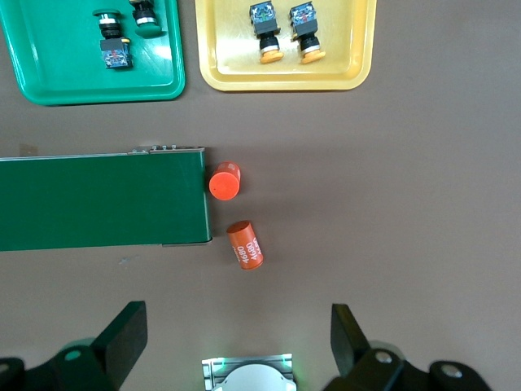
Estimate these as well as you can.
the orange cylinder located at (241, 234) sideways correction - Left 0.023 metres
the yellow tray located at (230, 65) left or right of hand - Left
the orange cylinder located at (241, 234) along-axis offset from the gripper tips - 0.390 metres
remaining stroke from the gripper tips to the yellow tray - 0.372 metres
